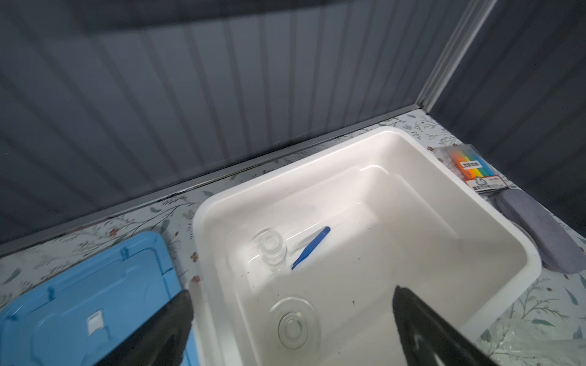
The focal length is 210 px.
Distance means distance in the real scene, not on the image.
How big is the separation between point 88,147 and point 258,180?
0.321 metres

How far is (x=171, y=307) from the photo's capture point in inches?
3.14

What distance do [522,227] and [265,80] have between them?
0.570 m

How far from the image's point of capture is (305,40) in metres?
0.381

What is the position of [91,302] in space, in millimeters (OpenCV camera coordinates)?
(-323, 178, 328)

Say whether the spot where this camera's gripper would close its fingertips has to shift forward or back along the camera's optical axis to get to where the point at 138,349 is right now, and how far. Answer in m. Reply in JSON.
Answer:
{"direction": "back", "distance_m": 0.031}

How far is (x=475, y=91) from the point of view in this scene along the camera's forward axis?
0.560 meters

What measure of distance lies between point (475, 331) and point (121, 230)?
21.42 inches

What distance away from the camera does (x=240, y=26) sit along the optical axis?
320 mm

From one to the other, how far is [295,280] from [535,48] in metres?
0.669

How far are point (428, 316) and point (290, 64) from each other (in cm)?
42.2

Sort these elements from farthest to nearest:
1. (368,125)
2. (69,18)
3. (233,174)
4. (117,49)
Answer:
(368,125) > (233,174) > (117,49) > (69,18)

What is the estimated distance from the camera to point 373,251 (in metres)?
0.388

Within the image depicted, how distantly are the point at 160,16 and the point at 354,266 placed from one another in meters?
0.464

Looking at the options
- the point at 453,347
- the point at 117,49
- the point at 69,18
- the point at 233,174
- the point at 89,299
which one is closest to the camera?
the point at 453,347

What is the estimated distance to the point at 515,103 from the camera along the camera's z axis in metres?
0.493

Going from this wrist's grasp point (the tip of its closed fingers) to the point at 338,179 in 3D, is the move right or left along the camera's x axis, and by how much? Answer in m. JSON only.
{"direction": "right", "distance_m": 0.076}

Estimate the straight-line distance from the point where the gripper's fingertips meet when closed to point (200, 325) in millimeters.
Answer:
151

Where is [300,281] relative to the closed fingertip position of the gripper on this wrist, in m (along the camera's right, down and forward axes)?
(0.013, 0.109, 0.263)

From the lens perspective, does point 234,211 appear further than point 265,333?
No

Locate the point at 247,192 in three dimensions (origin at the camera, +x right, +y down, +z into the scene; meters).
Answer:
(-0.057, 0.011, 0.258)

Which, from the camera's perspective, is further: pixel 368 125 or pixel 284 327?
pixel 368 125

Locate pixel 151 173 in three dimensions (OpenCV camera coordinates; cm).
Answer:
(-30.3, -2.0, 43.9)

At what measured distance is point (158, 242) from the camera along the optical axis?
0.380 meters

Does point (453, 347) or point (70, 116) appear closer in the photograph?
point (453, 347)

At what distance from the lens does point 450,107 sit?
631 millimetres

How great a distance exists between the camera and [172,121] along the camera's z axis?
381 mm
